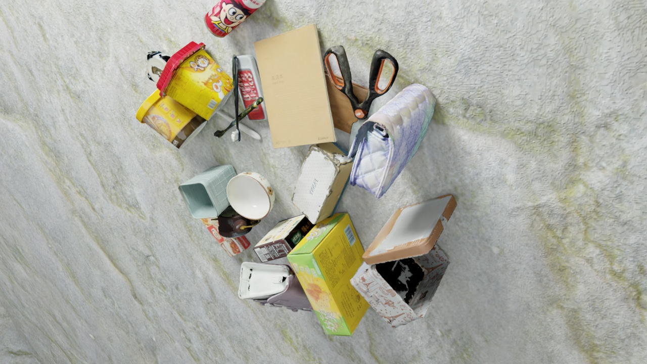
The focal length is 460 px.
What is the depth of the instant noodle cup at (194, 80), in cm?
95.5
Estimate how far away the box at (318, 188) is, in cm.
94.3
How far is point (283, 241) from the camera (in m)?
1.006
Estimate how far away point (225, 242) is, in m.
1.193
